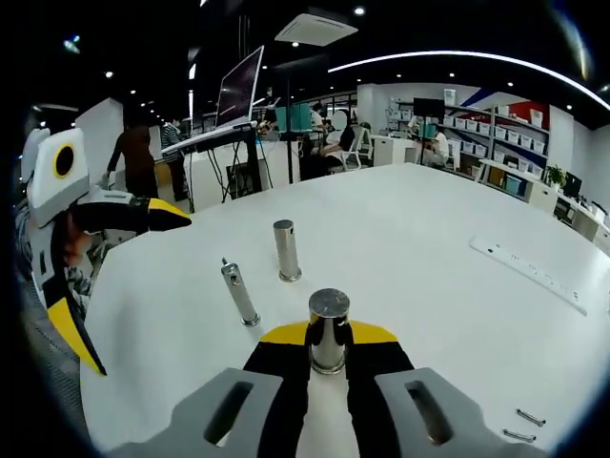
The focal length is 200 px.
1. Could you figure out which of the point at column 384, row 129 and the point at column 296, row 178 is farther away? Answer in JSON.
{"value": "point at column 384, row 129"}
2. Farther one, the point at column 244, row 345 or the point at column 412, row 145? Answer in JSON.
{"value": "point at column 412, row 145"}
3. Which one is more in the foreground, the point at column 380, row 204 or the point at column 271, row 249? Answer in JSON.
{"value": "point at column 271, row 249"}
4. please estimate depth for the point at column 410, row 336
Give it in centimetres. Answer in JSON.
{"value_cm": 14.3}
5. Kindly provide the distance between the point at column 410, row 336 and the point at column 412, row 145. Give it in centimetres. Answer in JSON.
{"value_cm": 385.7}
